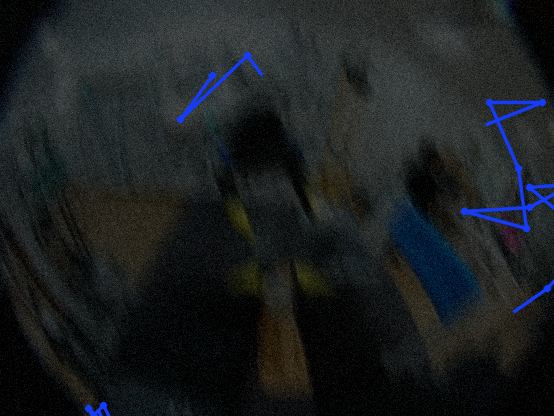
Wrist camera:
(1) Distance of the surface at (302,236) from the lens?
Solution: about 595 mm
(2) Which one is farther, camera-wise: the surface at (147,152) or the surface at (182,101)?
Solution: the surface at (147,152)
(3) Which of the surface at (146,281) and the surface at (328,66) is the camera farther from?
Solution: the surface at (328,66)
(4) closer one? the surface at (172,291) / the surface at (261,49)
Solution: the surface at (172,291)
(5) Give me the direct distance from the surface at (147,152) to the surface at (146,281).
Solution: about 2027 mm
